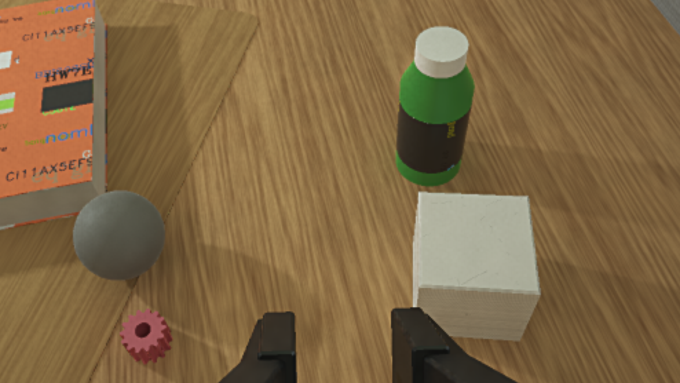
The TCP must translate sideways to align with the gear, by 0.101m to the left.
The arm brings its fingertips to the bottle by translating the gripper 0.074m to the right, 0.060m up and 0.257m forward.
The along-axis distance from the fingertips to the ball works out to 0.248m.
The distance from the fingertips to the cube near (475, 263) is 0.224m.
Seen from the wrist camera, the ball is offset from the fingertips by 0.114m to the left.
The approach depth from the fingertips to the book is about 0.340m.
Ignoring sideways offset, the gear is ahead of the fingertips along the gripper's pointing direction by 0.253m.
